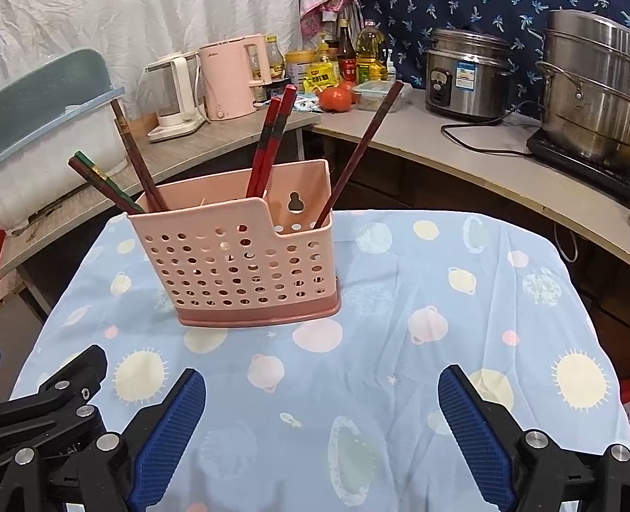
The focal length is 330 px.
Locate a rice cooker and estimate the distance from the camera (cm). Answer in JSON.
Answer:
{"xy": [465, 75], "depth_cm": 71.2}

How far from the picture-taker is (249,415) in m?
0.261

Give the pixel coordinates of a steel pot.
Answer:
[594,91]

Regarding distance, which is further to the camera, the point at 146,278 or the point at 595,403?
the point at 146,278

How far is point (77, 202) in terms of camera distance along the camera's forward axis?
1.823 feet

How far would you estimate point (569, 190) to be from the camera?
495mm

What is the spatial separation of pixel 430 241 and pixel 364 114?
0.600 meters

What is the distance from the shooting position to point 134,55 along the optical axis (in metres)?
0.726

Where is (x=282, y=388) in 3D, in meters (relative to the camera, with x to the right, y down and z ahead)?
(-0.029, 0.118, 0.280)

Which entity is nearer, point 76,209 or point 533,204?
point 533,204

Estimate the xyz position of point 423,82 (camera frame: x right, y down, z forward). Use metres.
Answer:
(0.437, -0.724, 1.182)

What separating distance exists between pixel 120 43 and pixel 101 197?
0.522 m

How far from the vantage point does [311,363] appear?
0.979 feet

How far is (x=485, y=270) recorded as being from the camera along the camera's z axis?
0.361 m

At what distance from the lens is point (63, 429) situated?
2.90 inches

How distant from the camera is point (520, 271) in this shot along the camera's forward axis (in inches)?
13.74

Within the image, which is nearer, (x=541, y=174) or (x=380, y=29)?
(x=541, y=174)

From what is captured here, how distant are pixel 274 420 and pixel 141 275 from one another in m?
0.295

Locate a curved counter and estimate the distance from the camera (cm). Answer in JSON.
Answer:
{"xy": [463, 159], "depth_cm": 59.3}

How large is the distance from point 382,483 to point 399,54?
1426 mm
